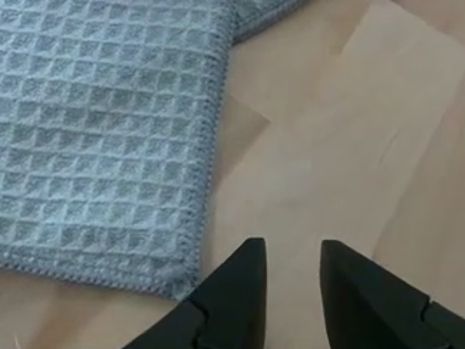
Q1. What's the left-right and up-down distance between where the gripper is pointing and the towel at (x=2, y=106)? A rough figure will do. Say it as you would aloud.
A1. left by eighty-eight millimetres and up by twenty-eight millimetres

Q2. How far away does the towel at (x=2, y=106) sit from the point where this was shot? A rough figure will do. Say it as you would aloud.
A2. one hundred forty-five millimetres

